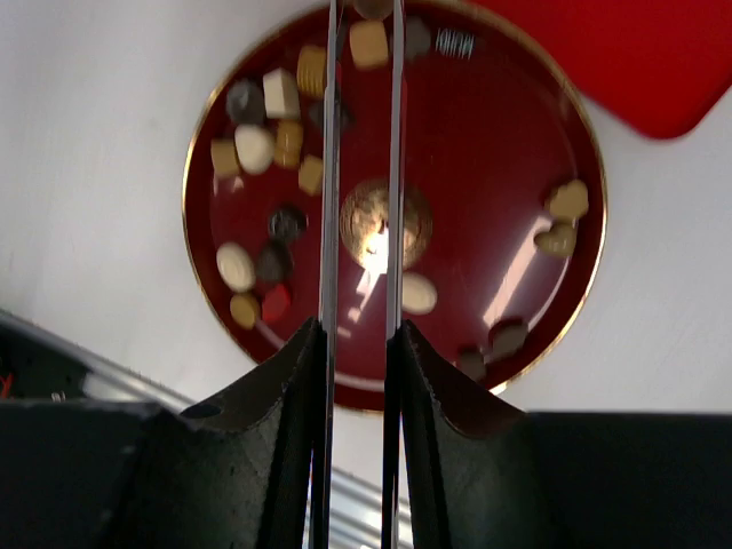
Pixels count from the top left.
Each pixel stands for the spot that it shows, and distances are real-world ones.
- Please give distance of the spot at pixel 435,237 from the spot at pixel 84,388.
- 35.5 cm
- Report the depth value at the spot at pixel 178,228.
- 36.6 cm
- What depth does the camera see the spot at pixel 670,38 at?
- 28.6 cm
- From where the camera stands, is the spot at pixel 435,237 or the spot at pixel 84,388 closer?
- the spot at pixel 435,237
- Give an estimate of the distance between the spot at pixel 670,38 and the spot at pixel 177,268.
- 39.5 cm
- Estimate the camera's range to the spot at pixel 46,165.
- 36.6 cm
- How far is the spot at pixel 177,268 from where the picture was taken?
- 37.6 cm
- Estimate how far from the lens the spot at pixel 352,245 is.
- 34.8 cm
